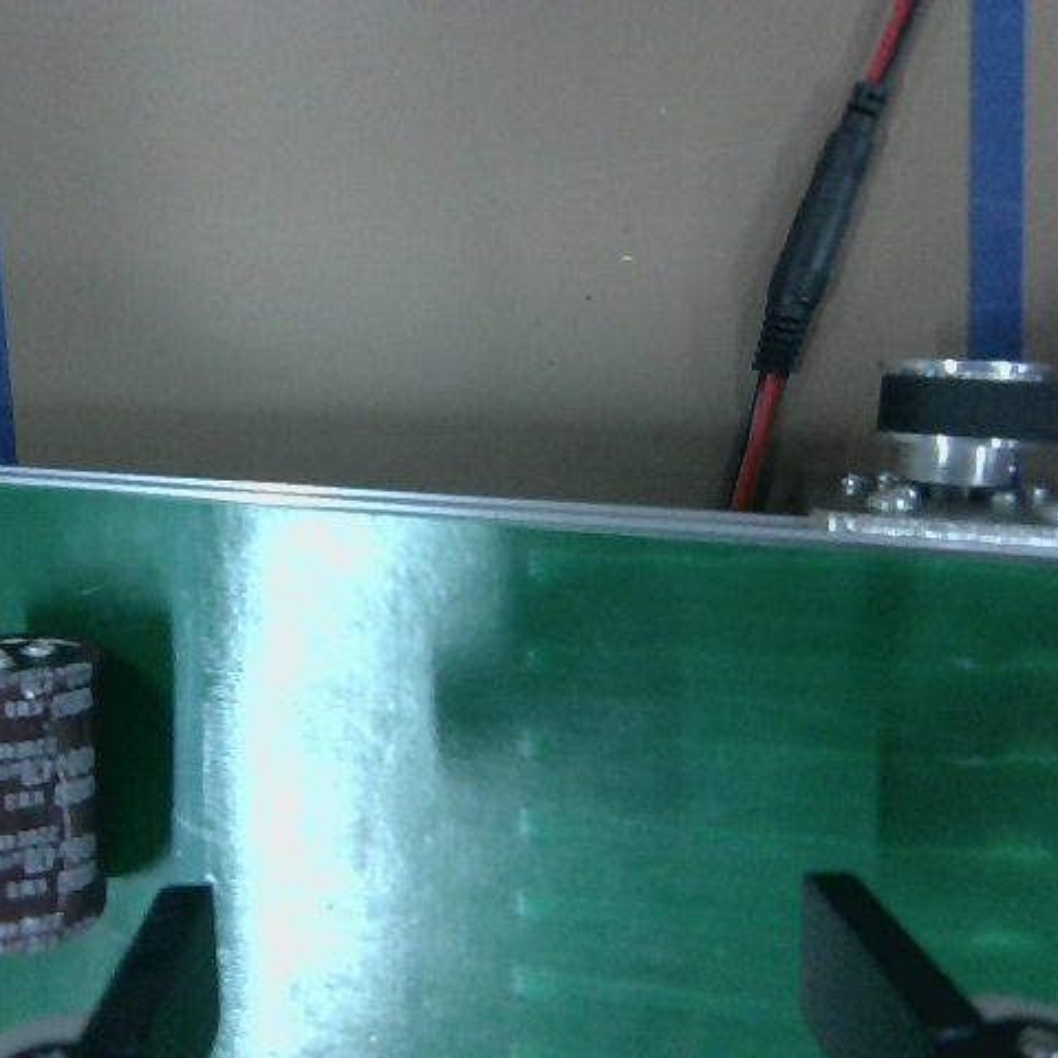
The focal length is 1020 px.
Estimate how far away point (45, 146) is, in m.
0.264
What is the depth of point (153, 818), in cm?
20.4
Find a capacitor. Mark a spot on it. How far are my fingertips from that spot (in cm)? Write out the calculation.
Where the fingertips would meet: pixel (503, 905), depth: about 16.0 cm
Capacitor: pixel (16, 876), depth: about 19.2 cm
Forward = object depth - fingertip depth = 19.2 - 16.0 = 3.2 cm
Right of the fingertips: about -8.9 cm
Down from the fingertips: about 0.7 cm
Total distance = sqrt(forward^2 + right^2 + down^2) = sqrt(3.2^2 + (-8.9)^2 + 0.7^2) = 9.5 cm
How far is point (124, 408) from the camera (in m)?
0.267
